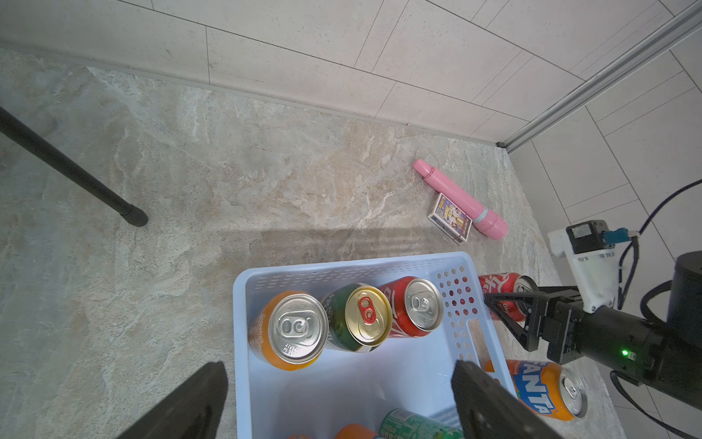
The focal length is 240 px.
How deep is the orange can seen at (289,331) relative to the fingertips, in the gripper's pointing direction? The orange can seen at (289,331) lies ahead of the gripper tips, along the gripper axis, by 85 millimetres.
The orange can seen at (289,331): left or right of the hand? To line up with the orange can seen at (289,331), the gripper must shift left.
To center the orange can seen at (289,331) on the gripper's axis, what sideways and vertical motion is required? To center the orange can seen at (289,331) on the tool axis, the gripper moves 43 millimetres left and 75 millimetres down.
